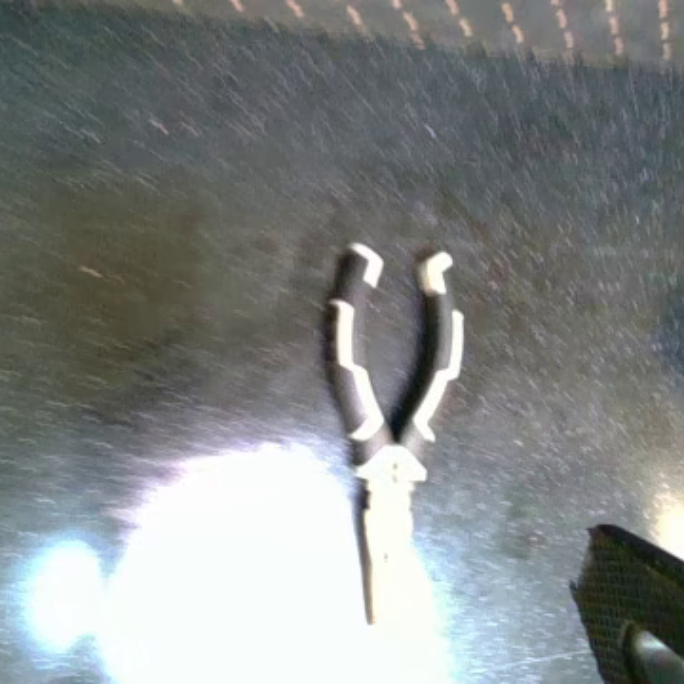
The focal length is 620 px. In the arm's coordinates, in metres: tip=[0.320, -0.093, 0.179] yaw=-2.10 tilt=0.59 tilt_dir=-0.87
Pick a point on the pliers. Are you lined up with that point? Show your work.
Pliers: at (390, 468)
Where the gripper would land: (187, 460)
Gap right in the picture: about 0.089 m
Gap up in the picture: about -0.001 m
Picture right, in the arm's axes = (cos(yaw), sin(yaw)) = (cos(-2.10), sin(-2.10)) = (-0.505, -0.863)
Picture up, in the arm's axes = (-sin(yaw), cos(yaw)) = (0.863, -0.505)
Move = gap right * picture right + gap up * picture up = 0.089 * (-0.505, -0.863) + (-0.001) * (0.863, -0.505) = (-0.046, -0.076) m
New position = tip + move = (0.320, -0.093) + (-0.046, -0.076) = (0.274, -0.169) m
Length of the move = sqrt((-0.046)^2 + (-0.076)^2) = 0.089 m
Lined up (within 0.02 m)? 0.089 >= 0.02, so no
